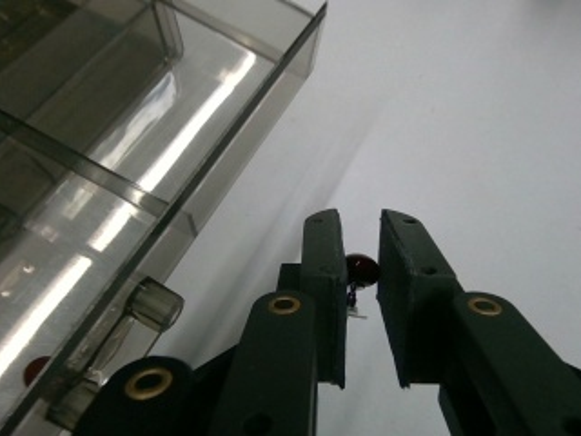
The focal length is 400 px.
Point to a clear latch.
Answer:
(146,306)

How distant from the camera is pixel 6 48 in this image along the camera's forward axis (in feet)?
0.374

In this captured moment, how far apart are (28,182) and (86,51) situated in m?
0.049

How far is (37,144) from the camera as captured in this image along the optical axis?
0.386ft

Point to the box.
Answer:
(77, 164)

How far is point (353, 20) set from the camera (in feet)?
0.690

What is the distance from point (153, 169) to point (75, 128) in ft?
0.101

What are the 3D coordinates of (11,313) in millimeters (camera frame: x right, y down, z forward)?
(-95, 33, 143)

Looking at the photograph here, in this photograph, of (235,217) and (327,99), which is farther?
(327,99)

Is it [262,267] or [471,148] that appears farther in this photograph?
[471,148]

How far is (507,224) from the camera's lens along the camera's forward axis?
0.168 m

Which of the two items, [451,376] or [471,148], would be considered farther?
[471,148]

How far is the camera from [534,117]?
193mm

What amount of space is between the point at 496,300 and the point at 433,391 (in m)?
0.086

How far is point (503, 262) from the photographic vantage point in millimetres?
161

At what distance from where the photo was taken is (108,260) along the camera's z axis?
0.152 meters

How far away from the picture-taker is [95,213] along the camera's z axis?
15.9 centimetres

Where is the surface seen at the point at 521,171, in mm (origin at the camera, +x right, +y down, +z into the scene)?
(111, -22, 179)

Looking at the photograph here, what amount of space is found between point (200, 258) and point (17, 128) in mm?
70
